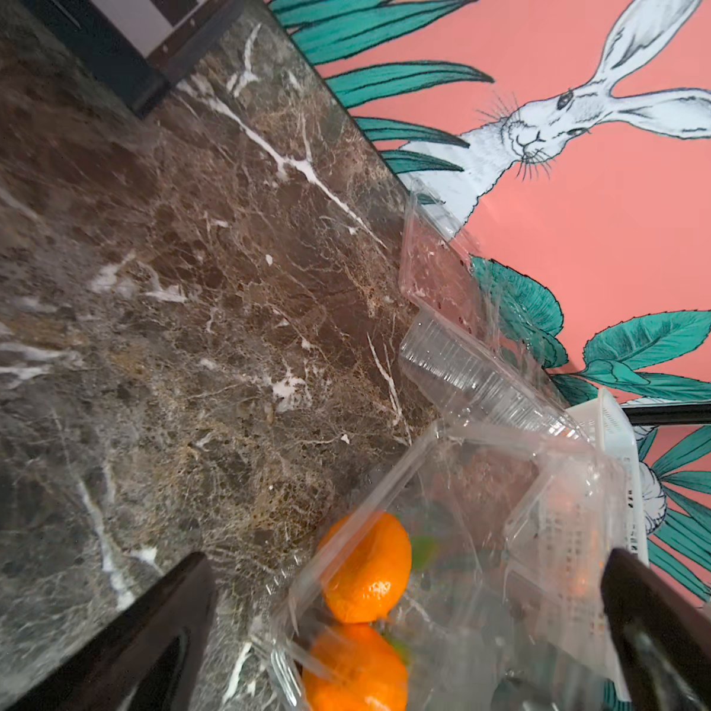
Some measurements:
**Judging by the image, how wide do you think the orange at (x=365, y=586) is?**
4.0 centimeters

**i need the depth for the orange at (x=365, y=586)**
23.4 centimeters

